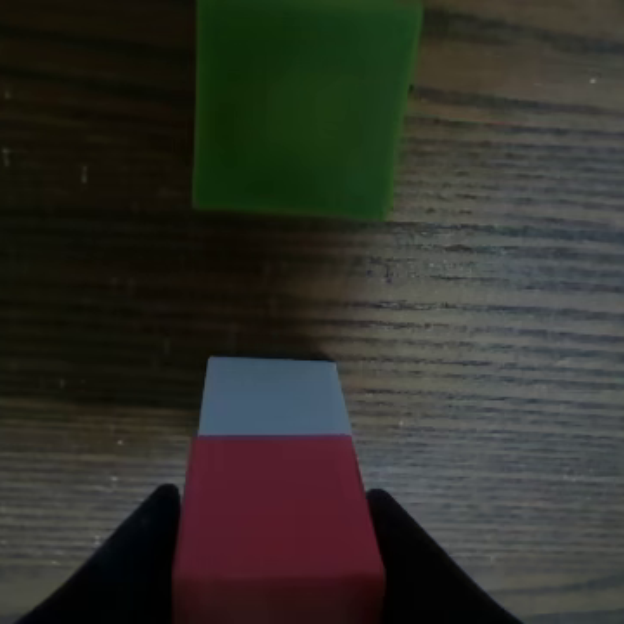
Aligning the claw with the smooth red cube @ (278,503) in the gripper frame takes 0 cm right and 2 cm up.
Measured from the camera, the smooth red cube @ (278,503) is 8 cm away.
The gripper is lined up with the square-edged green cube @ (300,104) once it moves 0 cm right and 7 cm up.
